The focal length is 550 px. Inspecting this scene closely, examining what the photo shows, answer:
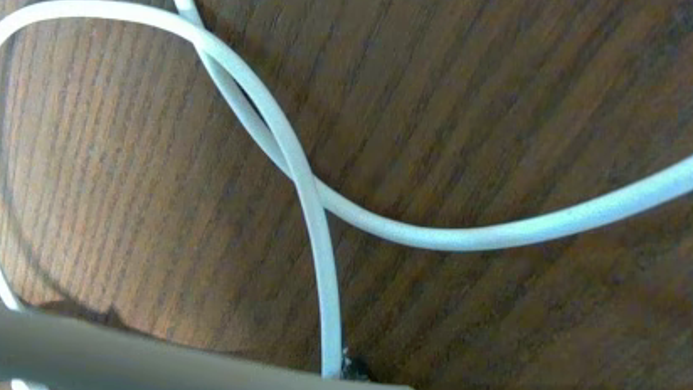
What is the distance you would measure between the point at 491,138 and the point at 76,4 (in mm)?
84

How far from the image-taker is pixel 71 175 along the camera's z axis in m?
0.119

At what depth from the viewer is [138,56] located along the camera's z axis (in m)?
0.102

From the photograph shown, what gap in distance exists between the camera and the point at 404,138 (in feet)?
0.267

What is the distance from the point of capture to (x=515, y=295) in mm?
79

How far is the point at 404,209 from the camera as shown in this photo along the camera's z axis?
84mm

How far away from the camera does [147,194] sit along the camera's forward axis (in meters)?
0.109

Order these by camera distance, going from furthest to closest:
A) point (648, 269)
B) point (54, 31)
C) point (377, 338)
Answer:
point (54, 31) > point (377, 338) > point (648, 269)

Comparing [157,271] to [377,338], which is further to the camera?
[157,271]

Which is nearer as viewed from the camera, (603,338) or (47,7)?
(603,338)

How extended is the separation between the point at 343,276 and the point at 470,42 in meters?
0.041

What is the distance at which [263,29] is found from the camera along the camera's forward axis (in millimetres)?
88

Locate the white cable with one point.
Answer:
(330, 286)

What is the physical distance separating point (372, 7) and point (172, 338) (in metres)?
0.080

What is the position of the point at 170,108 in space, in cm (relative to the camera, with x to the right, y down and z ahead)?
(-3.3, -1.6, 10.1)

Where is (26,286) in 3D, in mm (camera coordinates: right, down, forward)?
(-86, 24, 137)

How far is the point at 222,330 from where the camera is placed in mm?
107

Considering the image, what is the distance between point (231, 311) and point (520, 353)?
5.4cm
